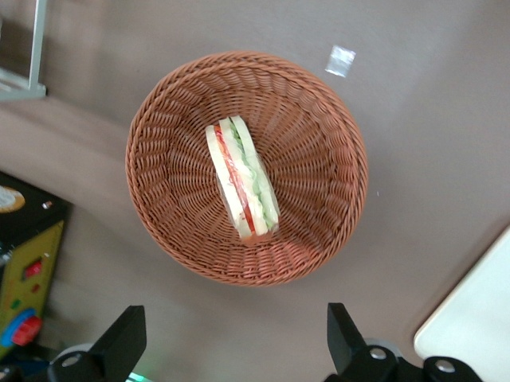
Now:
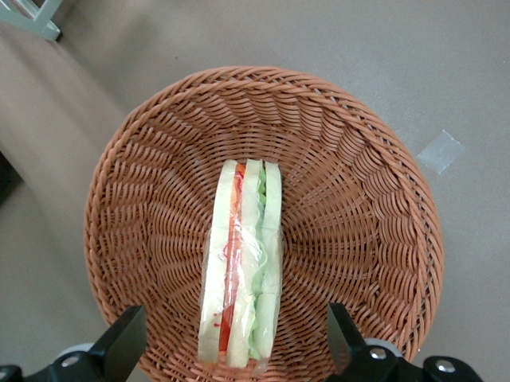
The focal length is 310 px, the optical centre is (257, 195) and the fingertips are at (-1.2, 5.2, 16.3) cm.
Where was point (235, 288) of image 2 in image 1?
[245, 196]
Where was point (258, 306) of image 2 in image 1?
[262, 200]
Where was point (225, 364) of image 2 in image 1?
[256, 235]
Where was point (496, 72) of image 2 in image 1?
out of view
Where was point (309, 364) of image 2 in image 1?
[314, 231]
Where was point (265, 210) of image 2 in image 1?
[243, 147]
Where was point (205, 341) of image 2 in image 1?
[241, 228]
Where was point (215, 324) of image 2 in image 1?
[242, 218]
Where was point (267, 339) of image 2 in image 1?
[273, 213]
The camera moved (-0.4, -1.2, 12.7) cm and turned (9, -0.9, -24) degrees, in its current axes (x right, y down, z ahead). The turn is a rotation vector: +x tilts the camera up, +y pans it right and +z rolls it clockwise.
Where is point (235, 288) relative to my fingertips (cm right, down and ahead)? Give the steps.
Match in image 1: (245, 196)
Lens distortion: small
With the camera's turn undone = (245, 196) rotated by (-9, 0.9, 24) degrees = (240, 240)
Disparity in y = 240 − 288 = -48 px
Pixels from centre = 240 − 195 = 45 px
Depth = (focal length × move down − pixels from centre × move ahead) ÷ disparity = (310 × (-1.2) − 45 × 12.7) ÷ (-48) = (-372 − 571.5) ÷ (-48) = -943.5 ÷ (-48) = 19.7 cm
Right of the camera = (x − centre x) × depth ÷ focal length = (235 − 257) × 19.7 ÷ 310 = -1.4 cm
Down from the camera = (y − centre y) × depth ÷ focal length = (288 − 195) × 19.7 ÷ 310 = 5.9 cm
From the fingertips = (right, down, depth) − fingertips = (-1.4, 5.9, 19.7) − (-1.2, 5.2, 16.3) = (-0.2, 0.7, 3.4) cm
Would the fingertips close on that exact spot? no
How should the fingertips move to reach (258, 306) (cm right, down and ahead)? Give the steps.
Match in image 1: (262, 200)
Lens distortion: small
With the camera's turn undone = (262, 200) rotated by (-9, 0.9, 24) degrees = (254, 250)
Disparity in y = 250 − 306 = -56 px
Pixels from centre = 250 − 195 = 55 px
Depth = (focal length × move down − pixels from centre × move ahead) ÷ disparity = (310 × (-1.2) − 55 × 12.7) ÷ (-56) = (-372 − 698.5) ÷ (-56) = -1070.5 ÷ (-56) = 19.1 cm
Right of the camera = (x − centre x) × depth ÷ focal length = (258 − 257) × 19.1 ÷ 310 = 0.1 cm
Down from the camera = (y − centre y) × depth ÷ focal length = (306 − 195) × 19.1 ÷ 310 = 6.8 cm
From the fingertips = (right, down, depth) − fingertips = (0.1, 6.8, 19.1) − (-1.2, 5.2, 16.3) = (1.3, 1.6, 2.8) cm
Would the fingertips close on that exact spot? no
